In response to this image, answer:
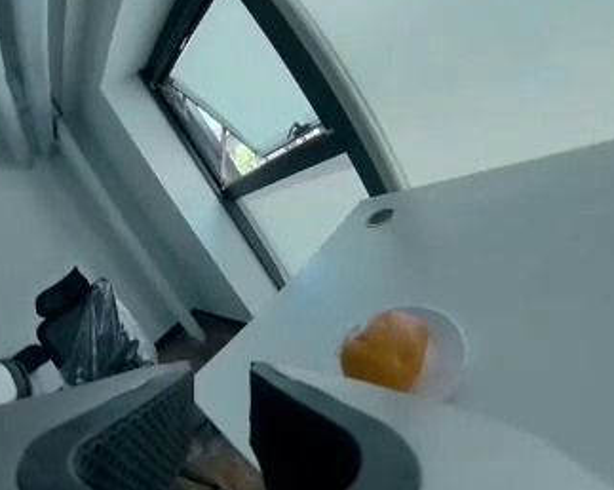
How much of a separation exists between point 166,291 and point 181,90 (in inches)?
55.09

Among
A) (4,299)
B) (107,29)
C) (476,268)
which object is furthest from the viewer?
(4,299)

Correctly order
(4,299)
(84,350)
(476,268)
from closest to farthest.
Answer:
(476,268), (84,350), (4,299)

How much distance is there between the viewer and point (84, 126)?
160.0cm

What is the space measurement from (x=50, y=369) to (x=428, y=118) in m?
2.662

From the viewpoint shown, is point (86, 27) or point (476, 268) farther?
point (86, 27)

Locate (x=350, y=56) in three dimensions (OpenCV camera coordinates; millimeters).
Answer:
(174, -610, 858)

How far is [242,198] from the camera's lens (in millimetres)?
1647

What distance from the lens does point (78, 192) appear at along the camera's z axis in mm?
1798

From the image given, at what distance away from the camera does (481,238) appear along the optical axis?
16.22 inches

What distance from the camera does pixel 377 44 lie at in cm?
79.6

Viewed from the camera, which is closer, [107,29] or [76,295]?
[107,29]

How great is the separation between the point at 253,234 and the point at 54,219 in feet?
5.306

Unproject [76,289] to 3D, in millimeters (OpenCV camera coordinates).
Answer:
(-1149, 262, 1158)

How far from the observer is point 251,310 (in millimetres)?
1700

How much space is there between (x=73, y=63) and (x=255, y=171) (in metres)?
1.222

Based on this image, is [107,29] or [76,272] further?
[76,272]

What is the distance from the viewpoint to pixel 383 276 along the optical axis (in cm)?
46.4

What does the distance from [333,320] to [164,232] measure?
175.3 centimetres

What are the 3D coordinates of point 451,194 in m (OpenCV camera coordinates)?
(0.284, -0.092, 0.560)

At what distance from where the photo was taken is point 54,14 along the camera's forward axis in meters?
0.702

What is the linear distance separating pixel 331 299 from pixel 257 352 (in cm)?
14.6

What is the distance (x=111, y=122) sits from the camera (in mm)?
1292
